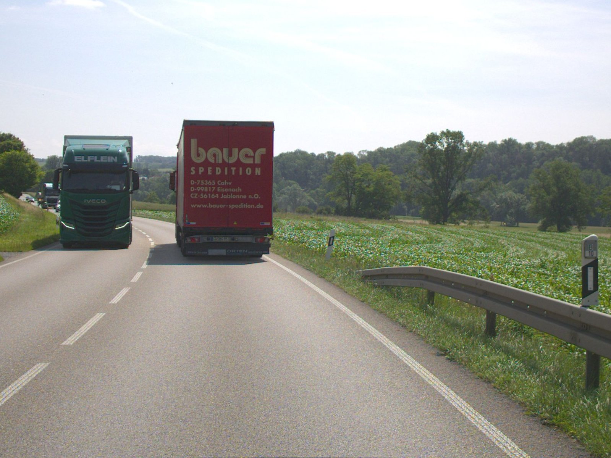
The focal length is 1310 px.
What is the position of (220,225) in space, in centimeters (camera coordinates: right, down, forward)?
(-234, -10, 3599)

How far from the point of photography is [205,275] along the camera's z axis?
28365 mm

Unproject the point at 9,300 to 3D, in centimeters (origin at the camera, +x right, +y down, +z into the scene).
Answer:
(-474, 114, 2088)

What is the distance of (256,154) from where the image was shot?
36.0 m

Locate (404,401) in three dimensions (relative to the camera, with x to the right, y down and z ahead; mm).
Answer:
(778, 1347, 10279)

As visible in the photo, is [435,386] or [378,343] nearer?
[435,386]

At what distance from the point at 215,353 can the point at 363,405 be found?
3.55 metres

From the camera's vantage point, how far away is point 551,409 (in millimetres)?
9401

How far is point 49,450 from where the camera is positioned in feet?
26.5

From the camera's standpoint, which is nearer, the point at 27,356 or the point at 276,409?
the point at 276,409

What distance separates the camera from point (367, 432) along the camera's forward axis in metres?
8.87

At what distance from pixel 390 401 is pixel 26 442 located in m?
3.13

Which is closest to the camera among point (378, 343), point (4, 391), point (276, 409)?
point (276, 409)

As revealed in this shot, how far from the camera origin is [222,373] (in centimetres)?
1195

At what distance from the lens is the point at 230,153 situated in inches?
1414

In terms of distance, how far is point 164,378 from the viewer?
452 inches

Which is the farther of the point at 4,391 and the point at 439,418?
the point at 4,391

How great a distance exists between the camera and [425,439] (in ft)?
28.1

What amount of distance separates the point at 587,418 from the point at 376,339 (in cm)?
631

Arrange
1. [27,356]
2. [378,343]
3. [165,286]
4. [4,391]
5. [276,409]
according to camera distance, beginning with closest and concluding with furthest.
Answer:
[276,409], [4,391], [27,356], [378,343], [165,286]

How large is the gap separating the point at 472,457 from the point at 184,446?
182cm

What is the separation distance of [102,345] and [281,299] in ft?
24.1

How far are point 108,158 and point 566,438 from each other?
39.9 m
